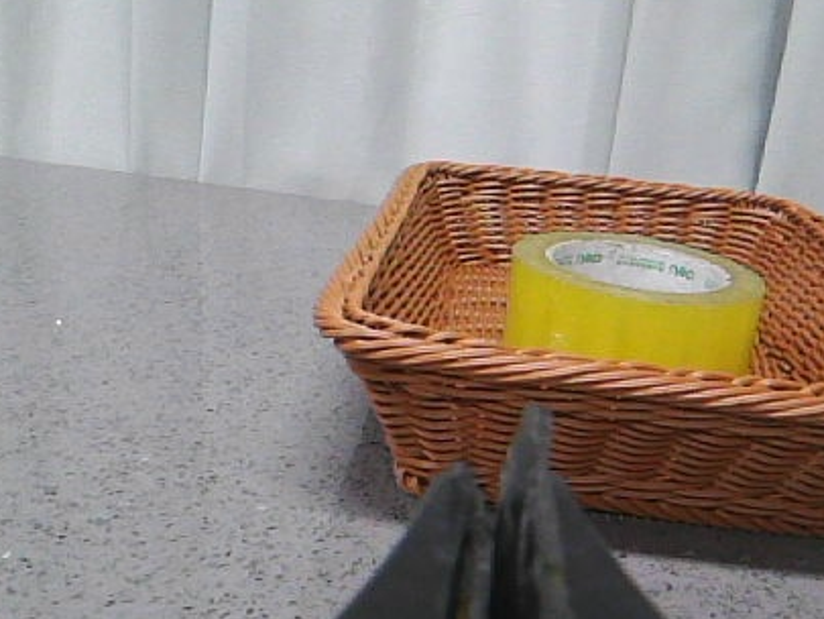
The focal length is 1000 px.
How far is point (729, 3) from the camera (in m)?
0.734
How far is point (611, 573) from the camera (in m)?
0.092
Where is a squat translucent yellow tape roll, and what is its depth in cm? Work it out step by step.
Position in the image: (603, 296)
Endpoints: (511, 283), (759, 315)
Size in pixels = √((759 - 511)² + (315 - 283)²) = 250 px
True size ≈ 10.4 cm
Depth = focal length · true size / size in pixels = 1000 · 10.4 / 250 = 41.6 cm
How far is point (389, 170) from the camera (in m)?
0.783
